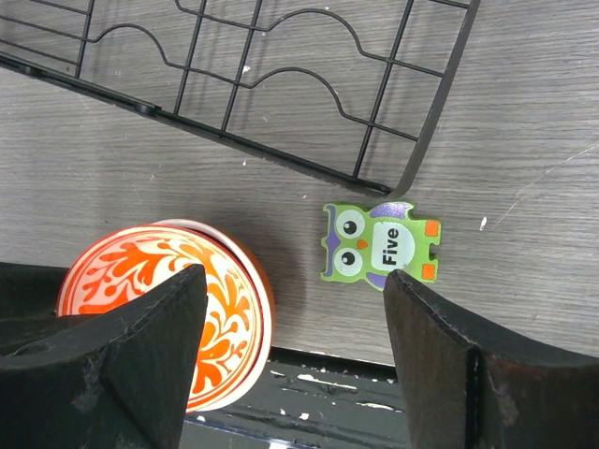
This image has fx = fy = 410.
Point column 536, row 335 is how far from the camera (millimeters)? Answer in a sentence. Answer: The depth of point column 536, row 335 is 232 mm.
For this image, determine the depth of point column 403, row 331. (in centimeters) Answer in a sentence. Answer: From where the picture was taken, point column 403, row 331 is about 12.2 cm away.
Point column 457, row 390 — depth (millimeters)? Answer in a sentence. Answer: The camera sees point column 457, row 390 at a depth of 81 mm.
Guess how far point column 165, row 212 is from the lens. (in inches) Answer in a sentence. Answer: The depth of point column 165, row 212 is 12.1 in.
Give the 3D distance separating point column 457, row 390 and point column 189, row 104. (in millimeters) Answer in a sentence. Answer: The actual distance between point column 457, row 390 and point column 189, row 104 is close to 268 mm.
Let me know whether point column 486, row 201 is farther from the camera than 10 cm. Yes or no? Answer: Yes
